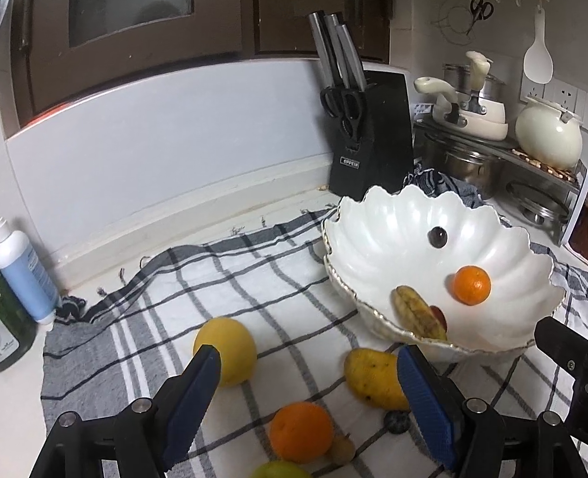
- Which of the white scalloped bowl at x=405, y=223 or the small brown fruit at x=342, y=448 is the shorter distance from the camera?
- The small brown fruit.
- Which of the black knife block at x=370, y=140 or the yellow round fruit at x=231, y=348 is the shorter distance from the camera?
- The yellow round fruit.
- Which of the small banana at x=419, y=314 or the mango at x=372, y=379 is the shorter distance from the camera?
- The mango.
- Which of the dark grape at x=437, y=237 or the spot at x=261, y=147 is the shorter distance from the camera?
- The dark grape at x=437, y=237.
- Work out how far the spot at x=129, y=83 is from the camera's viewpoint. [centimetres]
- 30 centimetres.
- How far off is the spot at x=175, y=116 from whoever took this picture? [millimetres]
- 355 millimetres.
